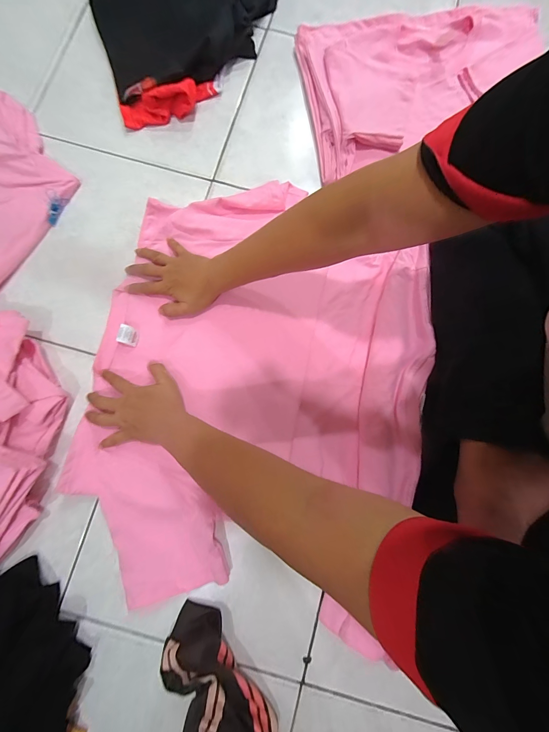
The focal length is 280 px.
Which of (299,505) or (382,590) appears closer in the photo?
(382,590)

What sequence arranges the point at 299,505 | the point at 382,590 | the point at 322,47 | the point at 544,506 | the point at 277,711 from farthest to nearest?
the point at 322,47 → the point at 277,711 → the point at 544,506 → the point at 299,505 → the point at 382,590

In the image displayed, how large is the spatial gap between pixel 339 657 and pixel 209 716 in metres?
0.208

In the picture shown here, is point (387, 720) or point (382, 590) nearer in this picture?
point (382, 590)

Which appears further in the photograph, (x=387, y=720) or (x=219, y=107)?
(x=219, y=107)

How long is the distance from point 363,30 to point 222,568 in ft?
3.368

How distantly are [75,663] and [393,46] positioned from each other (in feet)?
4.058

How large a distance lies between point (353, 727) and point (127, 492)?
1.648ft

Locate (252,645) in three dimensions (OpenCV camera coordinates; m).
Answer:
(-0.034, 0.438, 0.444)

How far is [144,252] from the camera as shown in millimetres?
524

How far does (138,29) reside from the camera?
563mm

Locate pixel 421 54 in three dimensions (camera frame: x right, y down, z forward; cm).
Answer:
(30.5, -64.5, 58.9)

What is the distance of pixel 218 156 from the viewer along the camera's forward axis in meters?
0.574

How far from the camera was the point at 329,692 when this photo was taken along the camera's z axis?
43.9 centimetres

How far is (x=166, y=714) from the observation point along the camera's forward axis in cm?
41.9

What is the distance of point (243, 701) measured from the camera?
1.388 ft

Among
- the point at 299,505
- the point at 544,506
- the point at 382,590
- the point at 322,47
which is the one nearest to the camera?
the point at 382,590

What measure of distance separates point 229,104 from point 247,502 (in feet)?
2.513

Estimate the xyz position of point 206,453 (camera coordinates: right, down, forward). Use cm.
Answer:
(-8.7, 11.0, 35.9)

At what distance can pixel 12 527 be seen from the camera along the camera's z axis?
1.397 feet

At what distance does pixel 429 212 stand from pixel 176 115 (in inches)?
23.53

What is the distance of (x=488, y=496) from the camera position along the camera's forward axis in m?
0.335

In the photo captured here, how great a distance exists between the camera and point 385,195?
279 millimetres
